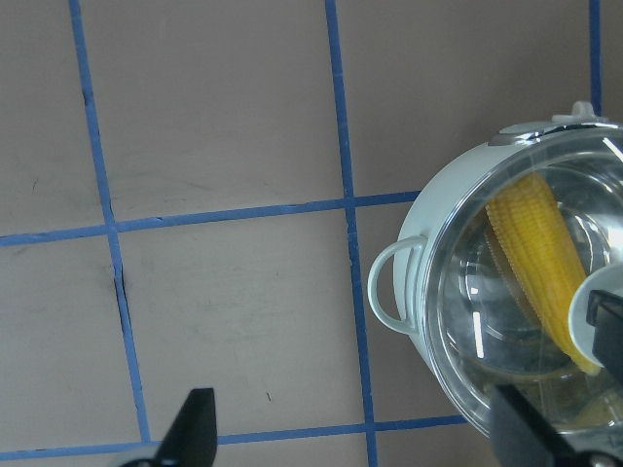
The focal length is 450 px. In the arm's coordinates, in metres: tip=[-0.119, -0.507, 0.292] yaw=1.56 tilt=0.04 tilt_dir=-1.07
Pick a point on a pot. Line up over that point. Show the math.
Pot: pixel (468, 313)
Going straight down, the gripper lands at: (337, 255)
Error right in the picture ~ 0.119 m
Error up in the picture ~ -0.047 m
Picture right, in the arm's axes = (cos(yaw), sin(yaw)) = (cos(1.56), sin(1.56)) = (0.011, 1.000)
Picture up, in the arm's axes = (-sin(yaw), cos(yaw)) = (-1.000, 0.011)
Move = error right * picture right + error up * picture up = 0.119 * (0.011, 1.000) + (-0.047) * (-1.000, 0.011) = (0.048, 0.118) m
Goal = tip + move = (-0.119, -0.507) + (0.048, 0.118) = (-0.071, -0.389) m
Distance to move = sqrt(0.048**2 + 0.118**2) = 0.127 m
Lined up before moving (within 0.02 m)? 0.127 >= 0.02, so no
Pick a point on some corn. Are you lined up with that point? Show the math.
Corn: pixel (527, 221)
Going straight down, the gripper lands at: (337, 255)
Error right in the picture ~ 0.147 m
Error up in the picture ~ 0.043 m
Picture right, in the arm's axes = (cos(yaw), sin(yaw)) = (cos(1.56), sin(1.56)) = (0.011, 1.000)
Picture up, in the arm's axes = (-sin(yaw), cos(yaw)) = (-1.000, 0.011)
Move = error right * picture right + error up * picture up = 0.147 * (0.011, 1.000) + 0.043 * (-1.000, 0.011) = (-0.041, 0.147) m
Goal = tip + move = (-0.119, -0.507) + (-0.041, 0.147) = (-0.160, -0.360) m
Distance to move = sqrt((-0.041)**2 + 0.147**2) = 0.153 m
Lined up (within 0.02 m)? 0.153 >= 0.02, so no
